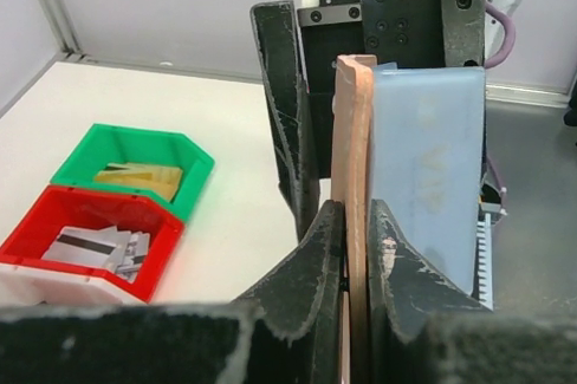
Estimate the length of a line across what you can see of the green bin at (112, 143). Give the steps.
Actual span ≈ 18.6 cm
Opposite edges: (76, 147), (205, 184)
Span in pixels = √((205 − 76)² + (184 − 147)²) = 134 px
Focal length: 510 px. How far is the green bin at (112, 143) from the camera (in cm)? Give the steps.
Depth = focal length × actual span ÷ span in pixels = 510 × 18.6 ÷ 134 = 70.8 cm
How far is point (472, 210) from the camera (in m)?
0.186
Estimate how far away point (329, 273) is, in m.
0.092
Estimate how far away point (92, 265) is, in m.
0.647
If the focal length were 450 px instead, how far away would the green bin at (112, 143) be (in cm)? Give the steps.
Depth = focal length × actual span ÷ span in pixels = 450 × 18.6 ÷ 134 = 62.5 cm
